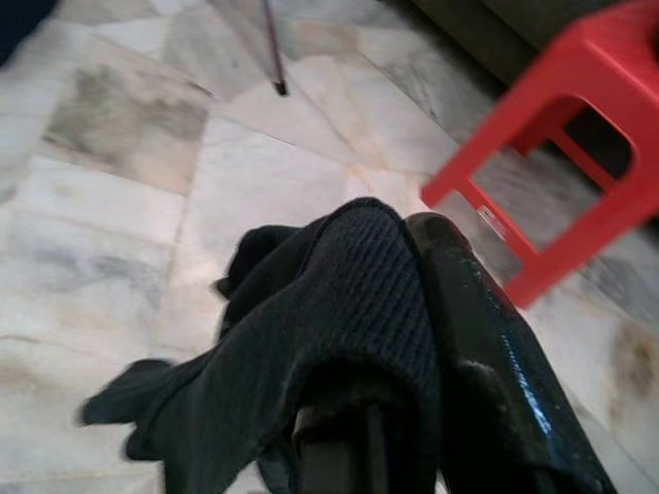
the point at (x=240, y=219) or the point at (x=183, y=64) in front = The point at (x=240, y=219).
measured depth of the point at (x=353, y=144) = 973 millimeters.
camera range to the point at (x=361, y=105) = 1038 millimeters.
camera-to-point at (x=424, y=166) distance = 982 millimeters.
